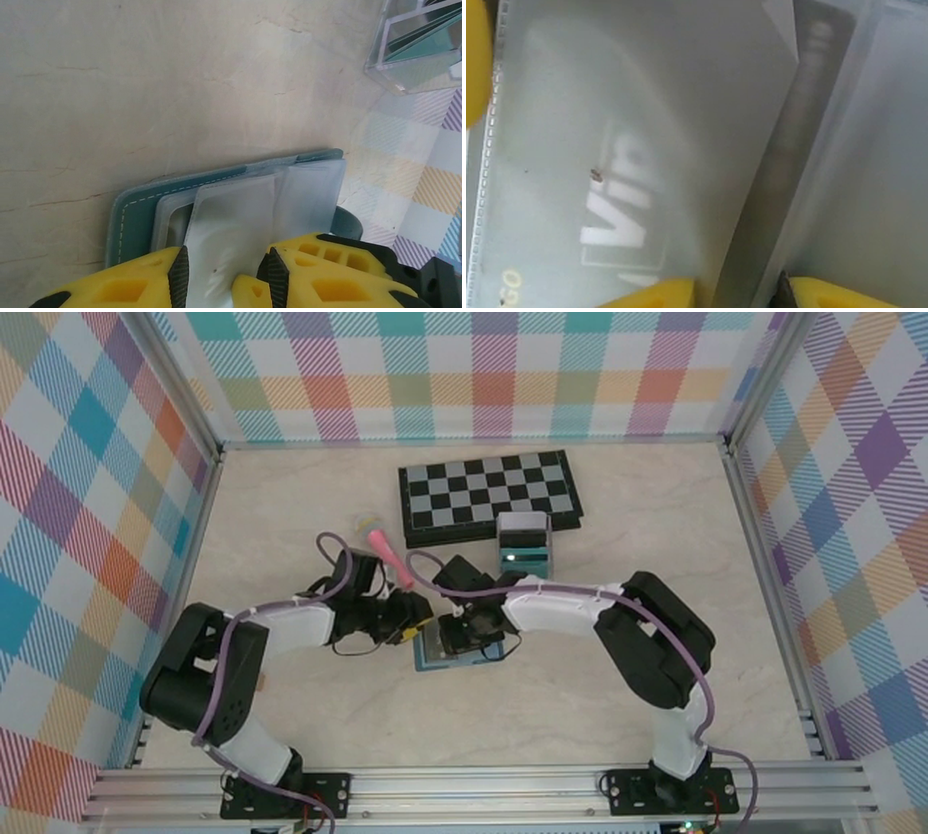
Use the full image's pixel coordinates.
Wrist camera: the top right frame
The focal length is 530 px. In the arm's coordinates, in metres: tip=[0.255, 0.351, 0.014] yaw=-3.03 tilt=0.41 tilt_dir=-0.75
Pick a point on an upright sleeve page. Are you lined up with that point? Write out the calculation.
Upright sleeve page: at (774, 144)
Spot straight below the gripper: (742, 304)
Error right in the image ≈ 0.008 m
Error up in the image ≈ 0.031 m
Image right, in the arm's axes = (cos(yaw), sin(yaw)) = (cos(-3.03), sin(-3.03)) = (-0.994, -0.111)
Image up, in the arm's axes = (-sin(yaw), cos(yaw)) = (0.111, -0.994)
Move = error right × image right + error up × image up = 0.008 × (-0.994, -0.111) + 0.031 × (0.111, -0.994) = (-0.005, -0.032) m
Target = tip + move = (0.255, 0.351) + (-0.005, -0.032) = (0.250, 0.319) m
Length of the move = √((-0.005)² + (-0.032)²) = 0.032 m
Lined up (within 0.02 m)? 0.032 ≥ 0.02, so no
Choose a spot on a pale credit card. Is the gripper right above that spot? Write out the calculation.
Pale credit card: at (579, 184)
Spot straight below the gripper: (742, 304)
Error right in the image ≈ -0.027 m
Error up in the image ≈ 0.022 m
Image right, in the arm's axes = (cos(yaw), sin(yaw)) = (cos(-3.03), sin(-3.03)) = (-0.994, -0.111)
Image up, in the arm's axes = (-sin(yaw), cos(yaw)) = (0.111, -0.994)
Move = error right × image right + error up × image up = -0.027 × (-0.994, -0.111) + 0.022 × (0.111, -0.994) = (0.029, -0.019) m
Target = tip + move = (0.255, 0.351) + (0.029, -0.019) = (0.284, 0.332) m
Length of the move = √(0.029² + (-0.019)²) = 0.035 m
Lined up (within 0.02 m)? 0.035 ≥ 0.02, so no
